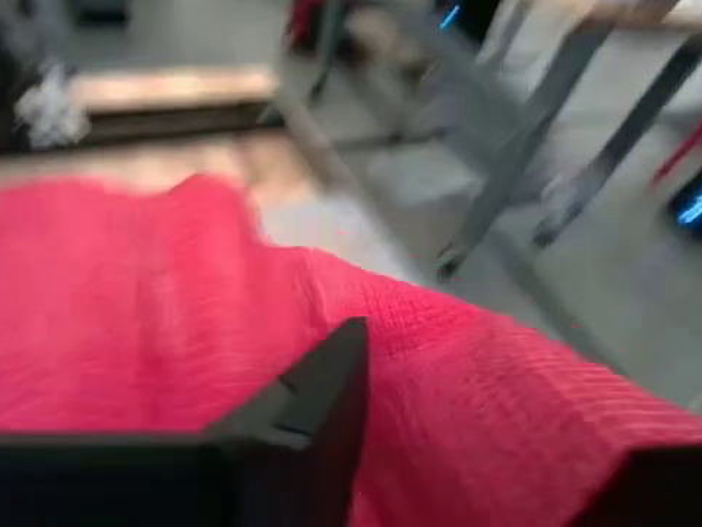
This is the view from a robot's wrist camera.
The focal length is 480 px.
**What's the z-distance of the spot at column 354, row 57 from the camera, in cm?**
roughly 268.4 centimeters

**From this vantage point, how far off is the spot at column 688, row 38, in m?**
roughly 1.219 meters

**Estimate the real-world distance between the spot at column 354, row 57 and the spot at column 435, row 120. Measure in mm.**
roughly 1328 millimeters

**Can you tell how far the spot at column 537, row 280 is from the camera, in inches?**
roughly 70.7 inches

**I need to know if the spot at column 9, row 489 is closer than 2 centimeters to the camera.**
no

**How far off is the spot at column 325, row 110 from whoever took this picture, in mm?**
roughly 2315 millimeters

